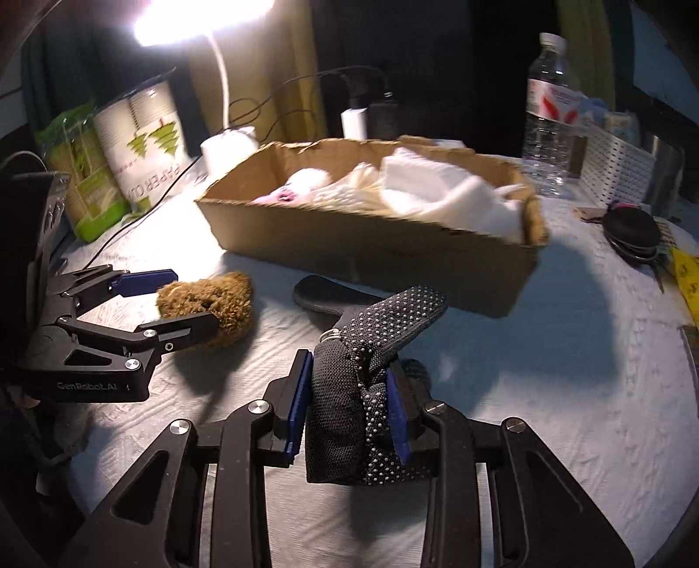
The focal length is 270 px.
**Is the bear located at (230, 297) nearer to the point the photo was taken from than pixel (461, 217)?
1) No
2) Yes**
1

**Estimate how far the box located at (371, 249) lies from the bear located at (230, 297) in the physical scene.
1) 0.098 m
2) 0.195 m
3) 0.387 m**
1

**How far into the scene is pixel (497, 335), counting from the camera?
1) 0.152 m
2) 0.326 m
3) 0.071 m
4) 0.698 m**
1

